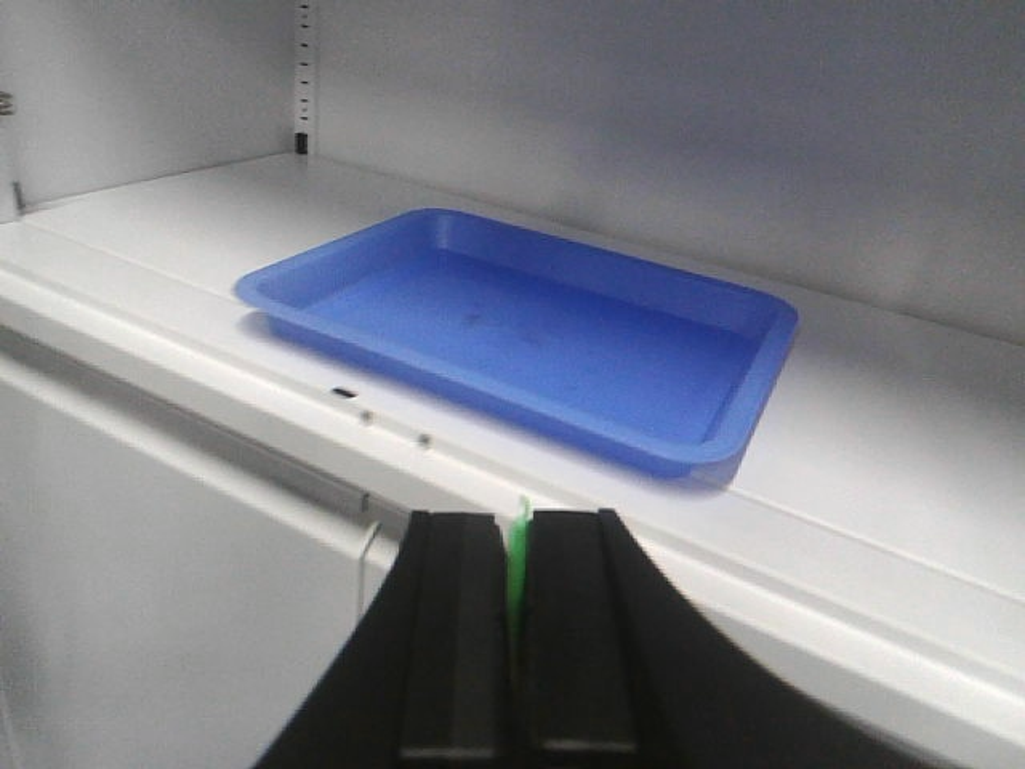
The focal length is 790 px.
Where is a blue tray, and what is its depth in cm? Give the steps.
Location: (529, 327)
Edge pixels: (279, 262), (766, 401)
Size in pixels = sqrt((766 - 279)^2 + (401 - 262)^2) = 506 px
True size ≈ 32.7 cm
Depth = focal length * true size / size in pixels = 790 * 32.7 / 506 = 51.1 cm
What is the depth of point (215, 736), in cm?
59.5
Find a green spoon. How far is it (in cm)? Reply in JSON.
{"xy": [519, 563], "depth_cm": 10.3}
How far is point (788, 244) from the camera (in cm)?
71.0
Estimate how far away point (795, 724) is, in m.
0.067
